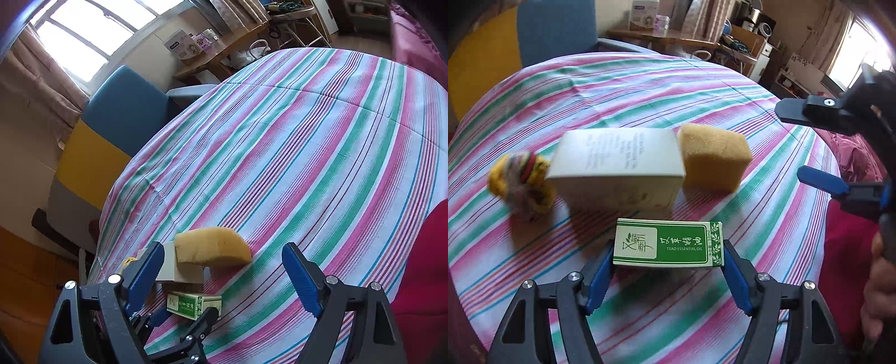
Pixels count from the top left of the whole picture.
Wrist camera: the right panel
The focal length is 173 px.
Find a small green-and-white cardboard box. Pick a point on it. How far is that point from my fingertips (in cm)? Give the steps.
Where the fingertips would meet: at (668, 239), depth ≈ 13.1 cm
Small green-and-white cardboard box: at (667, 242), depth ≈ 10.2 cm
Forward = object depth - fingertip depth = 10.2 - 13.1 = -2.9 cm
Right of the fingertips ≈ 0.0 cm
Down from the fingertips ≈ -0.6 cm
Straight-line distance = √(forward² + right² + down²) = √((-2.9)² + 0.0² + (-0.6)²) = 3.0 cm
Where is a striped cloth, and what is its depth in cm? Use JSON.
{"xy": [769, 213], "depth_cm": 17.3}
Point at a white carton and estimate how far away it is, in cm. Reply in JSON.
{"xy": [618, 165], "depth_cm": 11.0}
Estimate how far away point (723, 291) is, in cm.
12.3
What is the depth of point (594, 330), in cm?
9.1
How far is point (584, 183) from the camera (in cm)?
10.9
